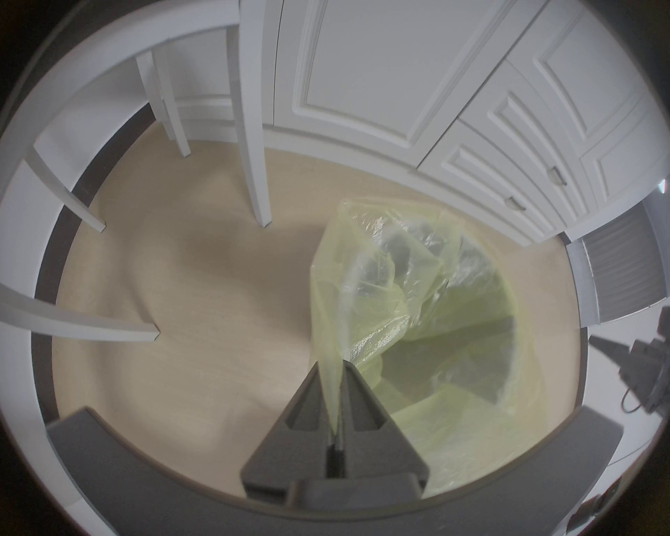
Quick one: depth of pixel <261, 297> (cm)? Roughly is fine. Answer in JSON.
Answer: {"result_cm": 33}
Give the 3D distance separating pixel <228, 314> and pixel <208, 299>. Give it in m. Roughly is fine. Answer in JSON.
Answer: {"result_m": 0.05}
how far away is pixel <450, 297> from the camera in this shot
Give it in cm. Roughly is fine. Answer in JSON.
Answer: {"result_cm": 19}
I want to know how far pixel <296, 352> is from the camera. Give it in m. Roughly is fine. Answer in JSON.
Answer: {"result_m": 0.31}
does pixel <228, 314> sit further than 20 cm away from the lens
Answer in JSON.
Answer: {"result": true}
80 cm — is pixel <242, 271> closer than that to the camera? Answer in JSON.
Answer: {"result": true}
